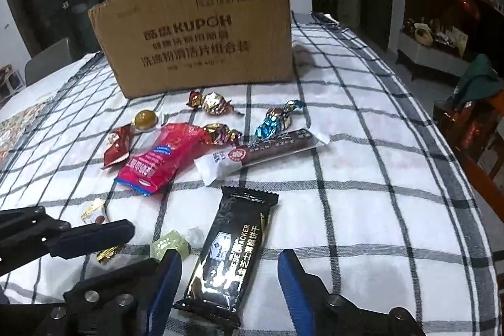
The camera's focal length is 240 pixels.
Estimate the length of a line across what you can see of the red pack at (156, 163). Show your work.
Real size ≈ 7.6 cm
Endpoints: (132, 187), (195, 125)
Size in pixels = √((195 − 132)² + (187 − 125)²) = 88 px
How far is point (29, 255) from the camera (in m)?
0.099
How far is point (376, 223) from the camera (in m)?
0.145
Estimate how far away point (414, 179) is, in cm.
15.8
